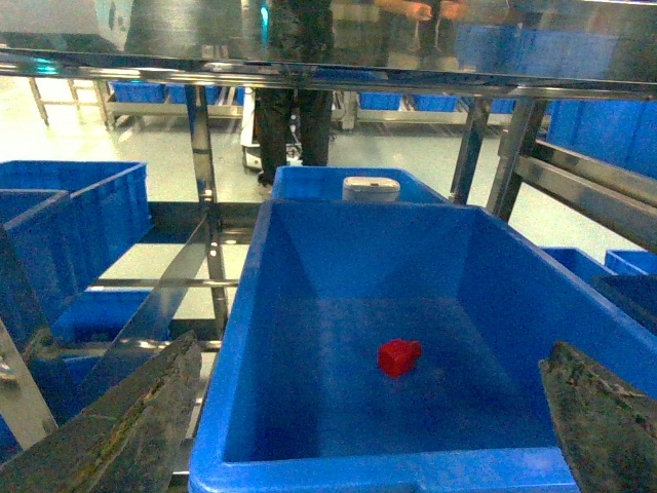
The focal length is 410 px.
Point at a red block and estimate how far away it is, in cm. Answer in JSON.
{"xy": [399, 355], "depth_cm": 52.4}
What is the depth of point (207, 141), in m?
0.976
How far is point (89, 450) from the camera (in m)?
0.063
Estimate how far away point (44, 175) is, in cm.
100.4
